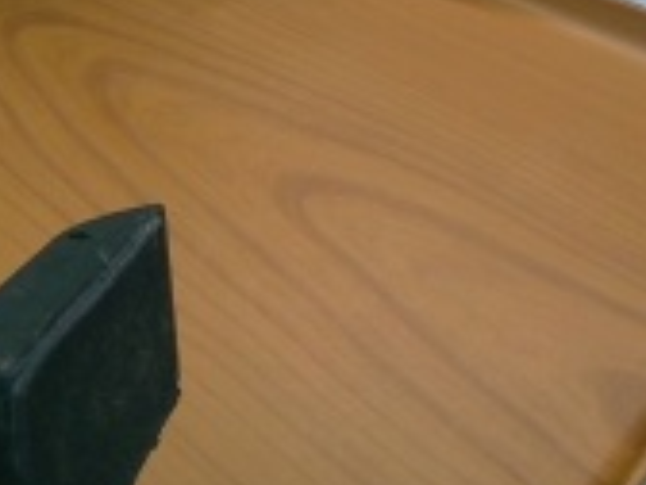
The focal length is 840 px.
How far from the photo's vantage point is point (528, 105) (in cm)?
23.7

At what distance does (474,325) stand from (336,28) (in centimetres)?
13.1

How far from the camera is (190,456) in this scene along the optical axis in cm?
17.0

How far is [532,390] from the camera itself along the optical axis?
0.17 meters

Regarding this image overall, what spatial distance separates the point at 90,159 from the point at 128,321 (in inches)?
6.39

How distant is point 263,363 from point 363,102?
0.10m

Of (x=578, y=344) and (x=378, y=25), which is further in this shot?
(x=378, y=25)

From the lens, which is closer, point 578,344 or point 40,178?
point 578,344

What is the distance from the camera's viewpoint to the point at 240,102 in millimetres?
252

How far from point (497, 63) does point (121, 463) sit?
200 mm

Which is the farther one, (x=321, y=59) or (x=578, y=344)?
(x=321, y=59)

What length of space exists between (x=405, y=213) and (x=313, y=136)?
1.63 inches

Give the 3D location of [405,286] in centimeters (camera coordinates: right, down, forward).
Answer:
(2.0, 1.0, 19.4)

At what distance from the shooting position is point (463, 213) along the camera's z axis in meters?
0.21

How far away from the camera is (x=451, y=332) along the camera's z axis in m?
0.18

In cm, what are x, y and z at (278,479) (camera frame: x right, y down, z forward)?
(-0.8, 4.5, 16.4)

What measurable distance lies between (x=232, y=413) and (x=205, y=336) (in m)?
0.02

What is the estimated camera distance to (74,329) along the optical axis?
0.07 metres

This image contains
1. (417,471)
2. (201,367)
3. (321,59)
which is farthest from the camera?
(321,59)

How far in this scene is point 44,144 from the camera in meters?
0.24

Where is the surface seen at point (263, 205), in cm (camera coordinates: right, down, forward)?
(-1.5, -1.0, 21.8)

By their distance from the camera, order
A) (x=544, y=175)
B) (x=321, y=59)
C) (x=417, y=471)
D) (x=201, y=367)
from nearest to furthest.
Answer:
1. (x=417, y=471)
2. (x=201, y=367)
3. (x=544, y=175)
4. (x=321, y=59)

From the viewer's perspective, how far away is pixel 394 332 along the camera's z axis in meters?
0.18
